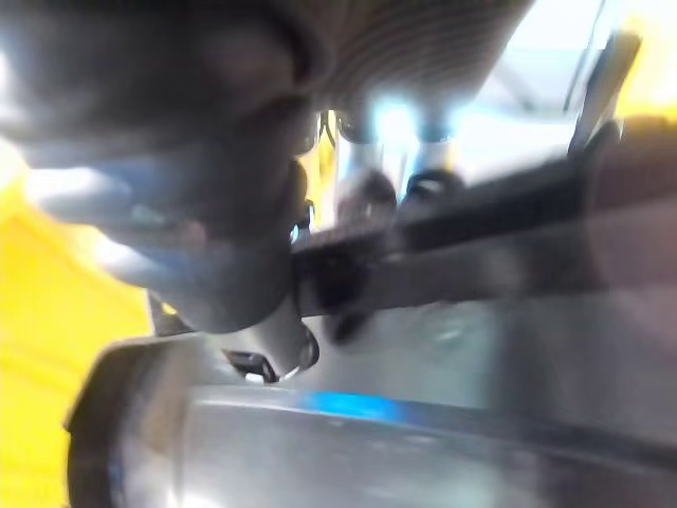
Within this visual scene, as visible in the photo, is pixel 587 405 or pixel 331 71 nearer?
pixel 331 71

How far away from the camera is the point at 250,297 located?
0.236 ft

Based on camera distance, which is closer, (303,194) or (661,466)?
(303,194)

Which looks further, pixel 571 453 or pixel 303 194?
pixel 571 453

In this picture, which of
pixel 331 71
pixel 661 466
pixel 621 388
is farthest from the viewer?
pixel 621 388

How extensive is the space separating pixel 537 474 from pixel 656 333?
81mm

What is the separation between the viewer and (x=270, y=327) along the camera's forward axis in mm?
78

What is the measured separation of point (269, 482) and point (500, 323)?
156 mm

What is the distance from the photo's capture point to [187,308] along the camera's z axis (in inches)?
2.72

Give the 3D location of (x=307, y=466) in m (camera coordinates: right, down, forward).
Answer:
(-0.012, 0.117, 0.188)

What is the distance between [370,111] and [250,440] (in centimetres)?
16.9

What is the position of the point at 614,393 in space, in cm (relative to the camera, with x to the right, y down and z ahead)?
(12.7, 5.7, 14.0)

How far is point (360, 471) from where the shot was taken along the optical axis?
7.07 inches

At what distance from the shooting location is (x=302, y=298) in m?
0.099

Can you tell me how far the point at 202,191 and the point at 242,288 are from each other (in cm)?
2.2

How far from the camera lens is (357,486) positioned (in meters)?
0.180

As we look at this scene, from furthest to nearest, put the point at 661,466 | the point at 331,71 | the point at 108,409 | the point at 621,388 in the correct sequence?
1. the point at 108,409
2. the point at 621,388
3. the point at 661,466
4. the point at 331,71

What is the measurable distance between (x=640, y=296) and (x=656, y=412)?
0.049 m

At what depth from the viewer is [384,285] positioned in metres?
0.101

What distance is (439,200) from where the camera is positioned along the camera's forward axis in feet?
0.335

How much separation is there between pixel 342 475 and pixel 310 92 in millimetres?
196

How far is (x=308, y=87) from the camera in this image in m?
0.062

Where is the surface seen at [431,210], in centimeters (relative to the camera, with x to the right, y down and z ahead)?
(3.2, -1.8, 10.1)
